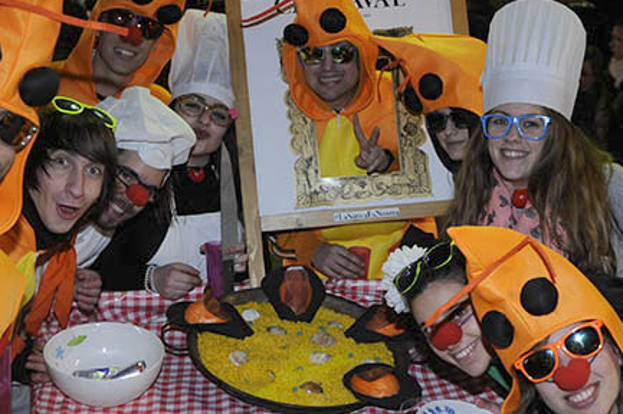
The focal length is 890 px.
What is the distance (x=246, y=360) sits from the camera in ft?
8.81

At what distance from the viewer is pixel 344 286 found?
3.17 m

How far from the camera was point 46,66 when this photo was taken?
213 centimetres

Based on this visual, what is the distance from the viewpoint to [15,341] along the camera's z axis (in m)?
2.75

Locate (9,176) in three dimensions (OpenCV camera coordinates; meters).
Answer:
(-0.73, -0.07, 2.23)

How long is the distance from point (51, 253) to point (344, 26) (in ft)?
4.67

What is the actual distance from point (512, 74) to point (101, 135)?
1.32m

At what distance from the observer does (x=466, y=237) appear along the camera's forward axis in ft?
6.49

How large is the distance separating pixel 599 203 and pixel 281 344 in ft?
3.62

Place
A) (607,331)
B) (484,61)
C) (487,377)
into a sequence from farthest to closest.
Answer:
1. (484,61)
2. (487,377)
3. (607,331)

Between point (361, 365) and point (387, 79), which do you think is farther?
point (387, 79)

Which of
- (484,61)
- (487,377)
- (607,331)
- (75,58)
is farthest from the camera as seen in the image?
(75,58)

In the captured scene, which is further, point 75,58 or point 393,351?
point 75,58

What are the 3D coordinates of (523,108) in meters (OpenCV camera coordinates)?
(0.68, -0.32, 2.87)

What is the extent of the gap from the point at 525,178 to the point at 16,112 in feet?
5.16

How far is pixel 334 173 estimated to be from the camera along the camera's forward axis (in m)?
3.58

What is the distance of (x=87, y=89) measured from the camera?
4196 mm

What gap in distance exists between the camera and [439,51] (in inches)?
133

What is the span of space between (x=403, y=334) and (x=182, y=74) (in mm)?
1817

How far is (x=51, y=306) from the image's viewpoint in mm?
2984

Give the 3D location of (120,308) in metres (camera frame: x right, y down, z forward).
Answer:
(-0.64, 0.34, 3.01)

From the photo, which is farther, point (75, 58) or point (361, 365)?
point (75, 58)

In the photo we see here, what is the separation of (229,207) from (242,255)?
256 mm
